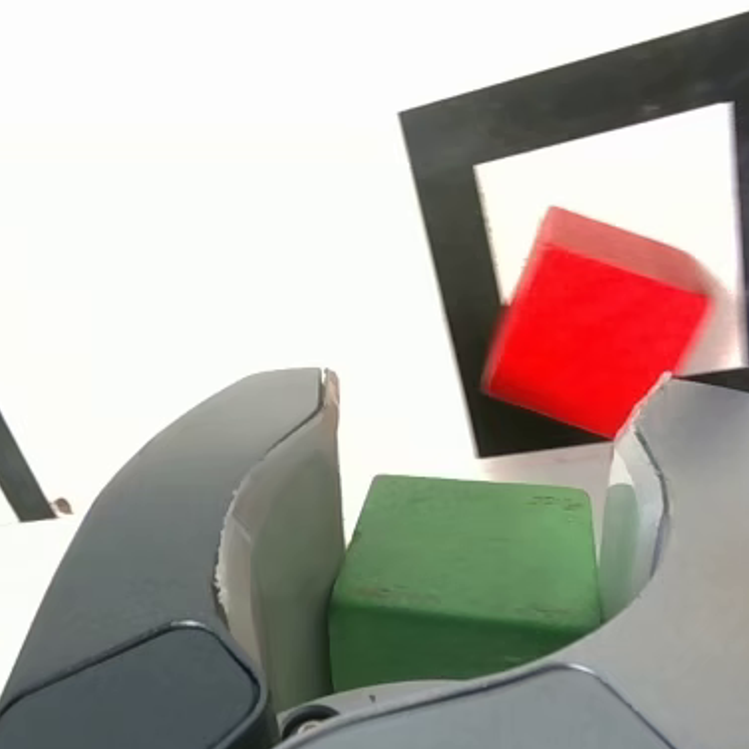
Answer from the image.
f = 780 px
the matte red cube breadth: 4.1 centimetres
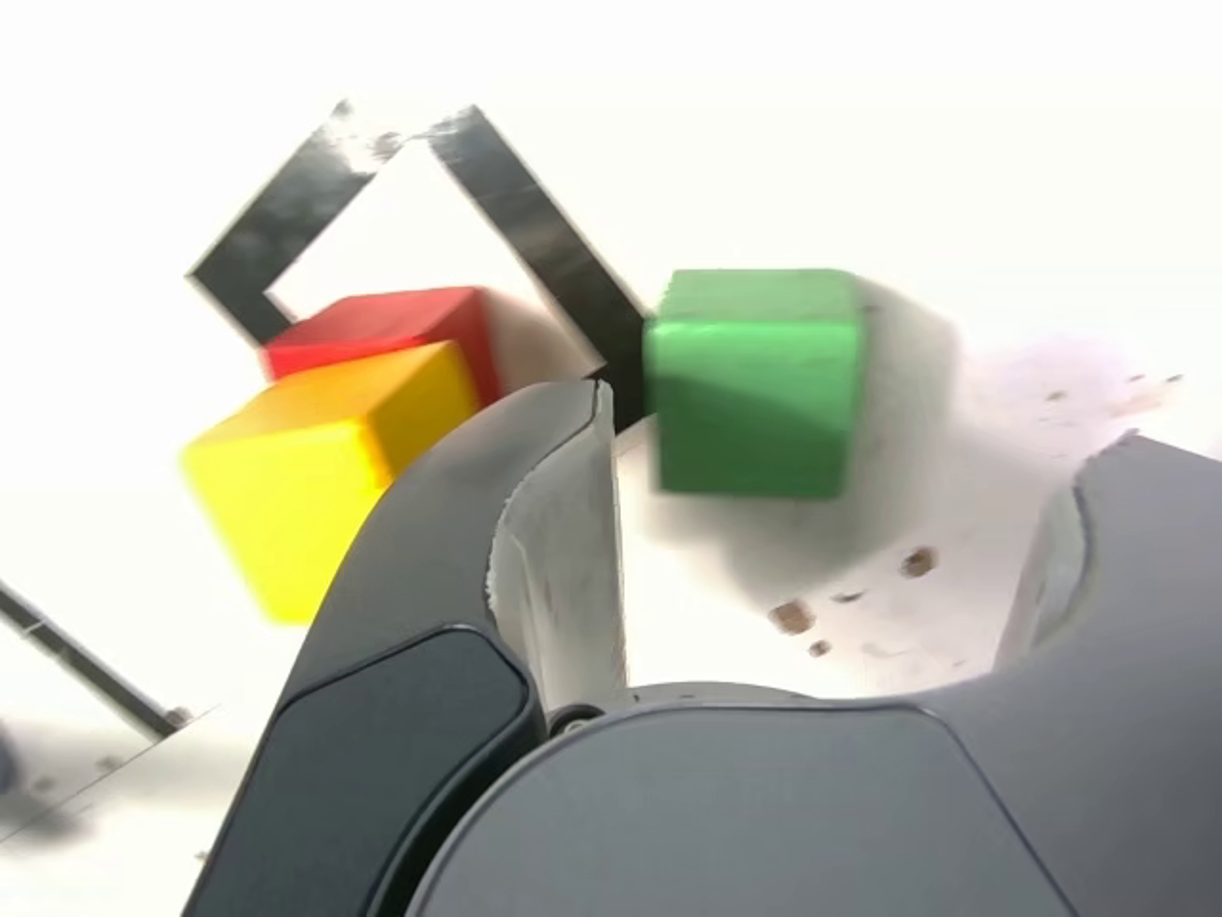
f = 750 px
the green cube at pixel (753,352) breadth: 4.1 centimetres
